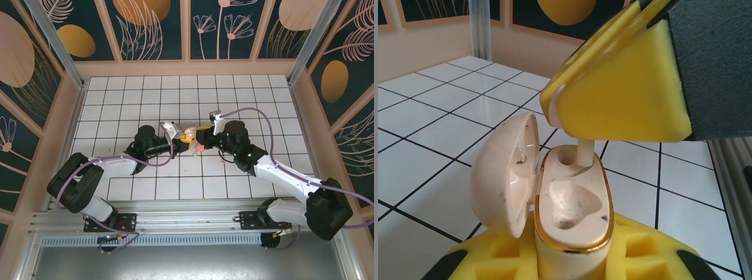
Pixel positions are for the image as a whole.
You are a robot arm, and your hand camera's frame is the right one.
* **3D dist the small cream-white plastic earbud seen at (583, 152) to the white tiled table seen at (431, 169):** 308 millimetres
* **distance from point (436, 149) to the charging case seen at (574, 204):** 351 millimetres
* **the white tiled table seen at (431, 169) camera range:** 324 millimetres
* **the small cream-white plastic earbud seen at (583, 152) depth value:** 89 millimetres
* **camera-to-charging case seen at (574, 204) distance:** 72 millimetres
